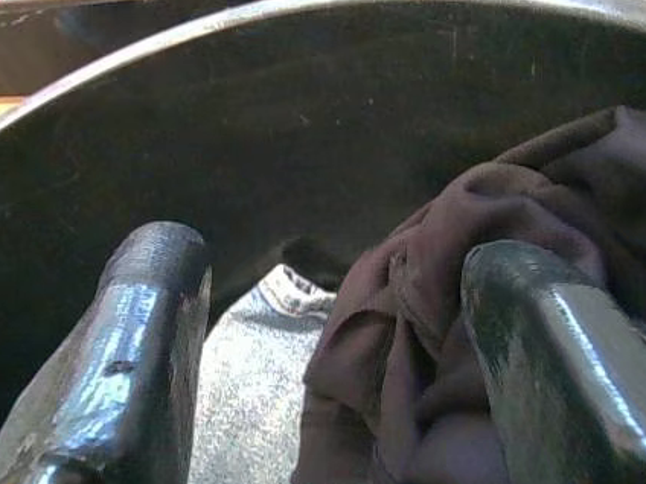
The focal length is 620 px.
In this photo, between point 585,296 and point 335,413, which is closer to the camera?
point 585,296

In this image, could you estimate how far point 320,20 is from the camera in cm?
18.3

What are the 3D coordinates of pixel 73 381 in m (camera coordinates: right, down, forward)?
(-0.025, 0.014, 0.062)

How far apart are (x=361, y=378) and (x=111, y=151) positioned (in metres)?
0.116

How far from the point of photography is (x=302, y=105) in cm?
21.3

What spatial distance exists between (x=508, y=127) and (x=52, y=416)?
0.158 m

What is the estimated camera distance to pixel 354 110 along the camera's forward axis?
21.2cm

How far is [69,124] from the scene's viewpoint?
19.8 centimetres

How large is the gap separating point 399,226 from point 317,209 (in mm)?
36

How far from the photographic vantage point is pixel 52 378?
0.064 m

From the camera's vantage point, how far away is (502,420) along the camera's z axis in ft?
0.311

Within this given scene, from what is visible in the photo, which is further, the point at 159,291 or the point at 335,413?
the point at 335,413

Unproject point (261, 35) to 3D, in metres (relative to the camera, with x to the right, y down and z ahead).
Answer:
(-0.019, -0.064, 0.188)

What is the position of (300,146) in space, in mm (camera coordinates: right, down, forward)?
(-8, -36, 230)

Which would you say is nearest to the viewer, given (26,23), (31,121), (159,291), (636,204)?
(159,291)

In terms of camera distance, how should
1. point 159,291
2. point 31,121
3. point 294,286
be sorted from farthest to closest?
point 294,286 → point 31,121 → point 159,291

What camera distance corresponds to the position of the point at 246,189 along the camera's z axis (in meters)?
0.246

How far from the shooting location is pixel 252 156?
0.762 feet

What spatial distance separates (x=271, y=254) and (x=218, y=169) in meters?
0.061

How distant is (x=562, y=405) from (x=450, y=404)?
8.3 cm

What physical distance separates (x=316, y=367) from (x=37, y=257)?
111 mm

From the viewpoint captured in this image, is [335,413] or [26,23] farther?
[26,23]

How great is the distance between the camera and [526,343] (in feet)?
0.264
